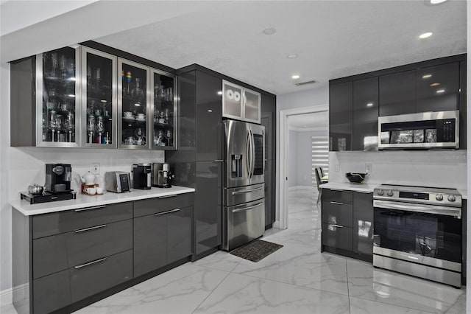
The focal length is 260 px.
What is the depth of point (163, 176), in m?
3.248
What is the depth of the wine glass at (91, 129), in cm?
256.2
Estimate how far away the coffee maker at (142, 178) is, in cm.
305.1
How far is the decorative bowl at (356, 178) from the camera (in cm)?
355.5
